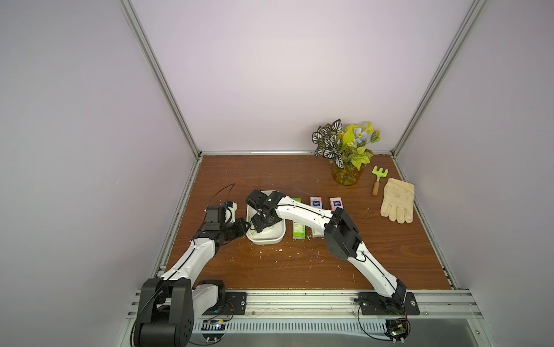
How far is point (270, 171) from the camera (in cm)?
115.7
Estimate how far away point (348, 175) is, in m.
1.089
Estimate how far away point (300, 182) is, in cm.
110.6
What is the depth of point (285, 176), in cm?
113.3
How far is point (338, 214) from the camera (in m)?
0.591
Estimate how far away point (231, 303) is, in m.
0.747
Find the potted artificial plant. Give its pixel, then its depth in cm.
(348, 151), 93.0 cm
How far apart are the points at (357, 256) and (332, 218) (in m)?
0.131
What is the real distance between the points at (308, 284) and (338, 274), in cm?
12.0
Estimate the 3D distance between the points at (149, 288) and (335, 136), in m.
0.821
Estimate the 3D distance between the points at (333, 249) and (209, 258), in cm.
35.2
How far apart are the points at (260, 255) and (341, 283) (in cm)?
33.4
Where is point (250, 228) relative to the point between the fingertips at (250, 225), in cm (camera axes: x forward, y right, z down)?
-2.3, 0.2, 0.4
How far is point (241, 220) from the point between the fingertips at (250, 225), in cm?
10.6
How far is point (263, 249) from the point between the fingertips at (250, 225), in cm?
11.2
